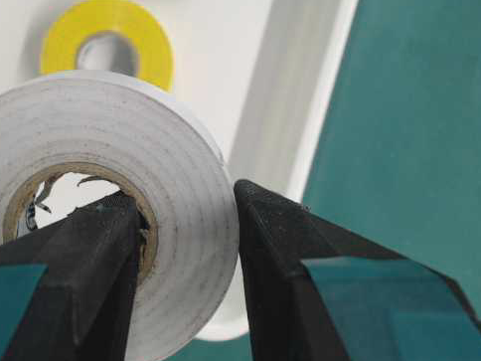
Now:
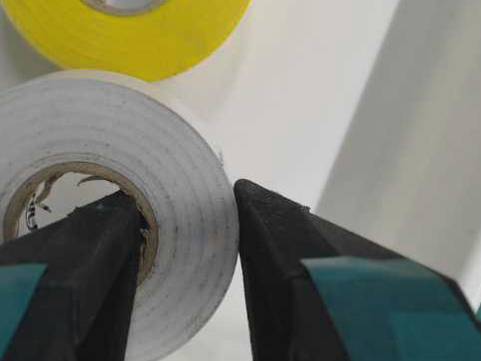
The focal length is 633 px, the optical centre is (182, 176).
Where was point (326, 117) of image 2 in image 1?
[218, 141]
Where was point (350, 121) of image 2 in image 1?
[230, 142]
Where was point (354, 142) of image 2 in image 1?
[233, 153]
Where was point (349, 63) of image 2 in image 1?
[226, 112]
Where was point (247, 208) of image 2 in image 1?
on the gripper
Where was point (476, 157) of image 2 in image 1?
[285, 152]
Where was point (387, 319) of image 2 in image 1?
on the gripper
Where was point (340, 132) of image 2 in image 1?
[226, 148]
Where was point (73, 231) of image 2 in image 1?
on the gripper
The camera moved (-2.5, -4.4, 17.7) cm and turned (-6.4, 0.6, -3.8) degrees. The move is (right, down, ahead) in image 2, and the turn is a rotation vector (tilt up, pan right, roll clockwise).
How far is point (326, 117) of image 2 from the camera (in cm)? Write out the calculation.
Same point in image 1: (218, 141)
Lens distortion: small
With the camera's turn undone = (218, 141) rotated by (6.4, -0.6, 3.8) degrees = (216, 72)
Parallax in x = 216 − 326 = -110 px
Pixels from centre = 216 − 182 = 34 px
Depth = (focal length × move right − pixels from centre × move ahead) ÷ parallax = (633 × (-2.5) − 34 × 17.7) ÷ (-110) = (-1582.5 − 601.8) ÷ (-110) = -2184.3 ÷ (-110) = 19.9 cm
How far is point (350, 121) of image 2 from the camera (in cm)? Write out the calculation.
Same point in image 1: (230, 142)
Lens distortion: small
With the camera's turn undone = (230, 142) rotated by (6.4, -0.6, 3.8) degrees = (228, 74)
Parallax in x = 228 − 350 = -122 px
Pixels from centre = 228 − 182 = 46 px
Depth = (focal length × move right − pixels from centre × move ahead) ÷ parallax = (633 × (-2.5) − 46 × 17.7) ÷ (-122) = (-1582.5 − 814.2) ÷ (-122) = -2396.7 ÷ (-122) = 19.6 cm
